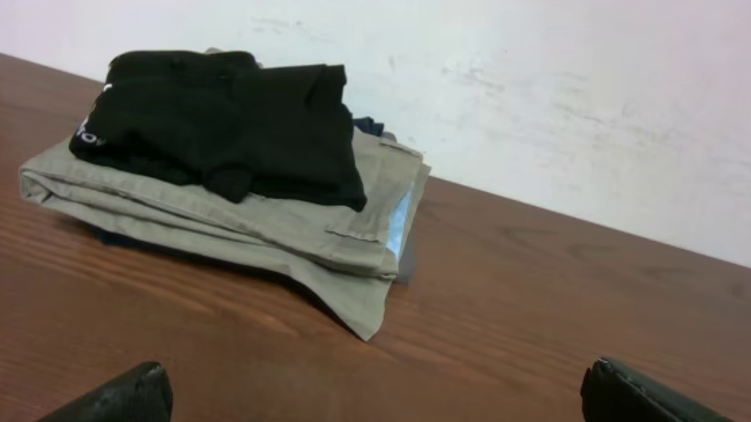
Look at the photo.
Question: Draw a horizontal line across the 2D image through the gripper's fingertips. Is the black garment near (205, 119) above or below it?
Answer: Above

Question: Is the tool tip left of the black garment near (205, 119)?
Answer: No

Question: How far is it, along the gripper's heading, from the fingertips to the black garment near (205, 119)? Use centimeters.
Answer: 26

